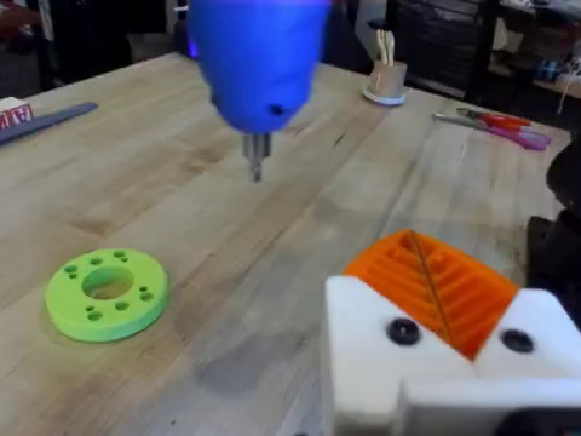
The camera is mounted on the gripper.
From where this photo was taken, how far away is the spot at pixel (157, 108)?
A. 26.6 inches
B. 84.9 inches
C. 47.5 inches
A

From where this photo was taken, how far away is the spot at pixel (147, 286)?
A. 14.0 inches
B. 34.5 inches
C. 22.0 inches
A

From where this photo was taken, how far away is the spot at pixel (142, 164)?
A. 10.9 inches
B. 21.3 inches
B

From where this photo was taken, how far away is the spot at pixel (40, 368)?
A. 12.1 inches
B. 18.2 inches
A

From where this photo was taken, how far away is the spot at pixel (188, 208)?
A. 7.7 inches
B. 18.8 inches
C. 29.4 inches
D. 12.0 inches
B

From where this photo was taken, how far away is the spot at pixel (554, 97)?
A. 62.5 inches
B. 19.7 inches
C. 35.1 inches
A

